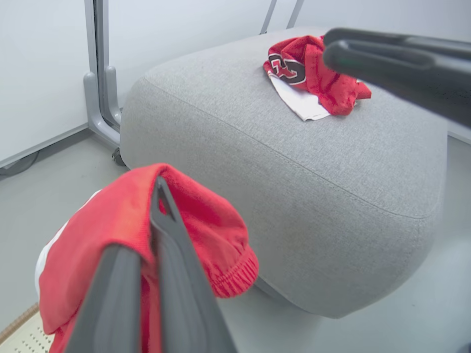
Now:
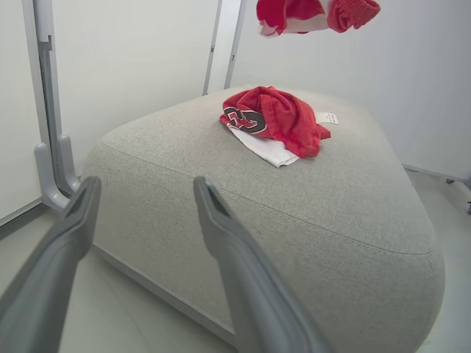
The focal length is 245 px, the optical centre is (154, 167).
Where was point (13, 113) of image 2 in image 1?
[67, 41]
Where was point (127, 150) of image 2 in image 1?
[165, 87]
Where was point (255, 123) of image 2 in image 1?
[295, 74]
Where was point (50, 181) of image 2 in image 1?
[95, 109]
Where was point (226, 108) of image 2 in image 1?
[271, 54]
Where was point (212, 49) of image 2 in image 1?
out of view
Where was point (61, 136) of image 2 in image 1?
[108, 67]
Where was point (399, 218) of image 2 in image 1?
[405, 184]
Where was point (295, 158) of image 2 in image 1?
[325, 114]
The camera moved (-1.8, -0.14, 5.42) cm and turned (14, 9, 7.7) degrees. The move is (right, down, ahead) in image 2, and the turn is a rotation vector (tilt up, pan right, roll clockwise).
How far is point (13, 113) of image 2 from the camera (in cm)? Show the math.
Match in image 1: (67, 41)
Lens distortion: small
Without the rotation = (67, 41) rotated by (-14, -9, -7.7) degrees = (18, 118)
Parallax in x = 18 - 13 = 5 px, too small to triangulate
Depth by eye ~ 56.0 cm
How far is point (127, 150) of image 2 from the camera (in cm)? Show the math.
Match in image 1: (165, 87)
Lens distortion: small
Without the rotation = (165, 87) rotated by (-14, -9, -7.7) degrees = (120, 151)
Parallax in x = 120 - 127 = -7 px, too small to triangulate
Depth by eye ~ 42.7 cm
